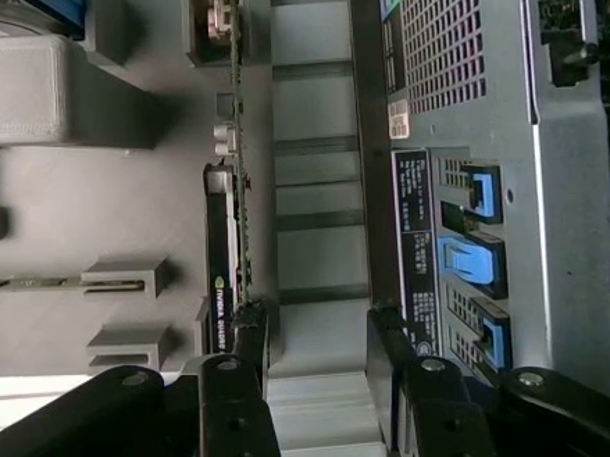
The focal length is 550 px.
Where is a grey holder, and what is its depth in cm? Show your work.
Pixel: (34, 89)
Opposite edges: (62, 145), (64, 38)
Size in pixels = sqrt((64 - 62)^2 + (145 - 38)^2) = 107 px
True size: about 2.9 cm
Depth = focal length * true size / size in pixels = 550 * 2.9 / 107 = 14.9 cm
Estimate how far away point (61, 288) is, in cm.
26.5
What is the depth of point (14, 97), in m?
0.145
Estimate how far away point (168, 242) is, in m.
0.286
